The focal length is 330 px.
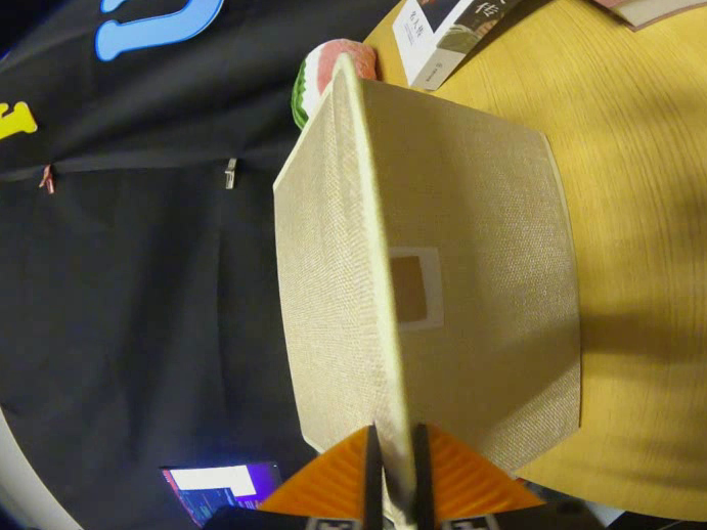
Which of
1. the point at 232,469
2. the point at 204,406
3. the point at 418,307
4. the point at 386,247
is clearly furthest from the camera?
the point at 204,406

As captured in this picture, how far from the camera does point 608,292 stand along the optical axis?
0.194m

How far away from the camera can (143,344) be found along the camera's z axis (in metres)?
0.874

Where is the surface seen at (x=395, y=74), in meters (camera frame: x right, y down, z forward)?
(0.053, -0.354, 0.456)

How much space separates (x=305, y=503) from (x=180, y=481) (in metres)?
0.943

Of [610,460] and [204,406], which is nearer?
[610,460]

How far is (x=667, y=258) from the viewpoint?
148 mm

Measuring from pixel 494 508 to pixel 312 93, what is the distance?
21.65 inches

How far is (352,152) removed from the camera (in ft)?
0.450

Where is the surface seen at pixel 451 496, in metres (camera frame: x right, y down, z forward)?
(0.027, 0.079, 0.074)

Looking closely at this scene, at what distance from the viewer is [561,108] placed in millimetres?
212

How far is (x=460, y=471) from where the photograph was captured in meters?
0.089

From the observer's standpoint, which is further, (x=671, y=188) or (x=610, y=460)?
(x=610, y=460)

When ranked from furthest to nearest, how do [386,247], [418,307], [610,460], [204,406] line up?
[204,406], [610,460], [418,307], [386,247]

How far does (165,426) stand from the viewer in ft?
2.767

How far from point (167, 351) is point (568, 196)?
1.075m

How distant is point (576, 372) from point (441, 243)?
169mm

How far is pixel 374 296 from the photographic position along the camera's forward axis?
0.122 m

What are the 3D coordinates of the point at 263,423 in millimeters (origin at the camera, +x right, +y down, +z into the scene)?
(-313, 576, 955)

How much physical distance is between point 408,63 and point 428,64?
2.10 inches

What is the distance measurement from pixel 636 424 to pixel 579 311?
0.391ft

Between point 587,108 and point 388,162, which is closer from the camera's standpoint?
point 388,162

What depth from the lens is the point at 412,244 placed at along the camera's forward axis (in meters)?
0.149
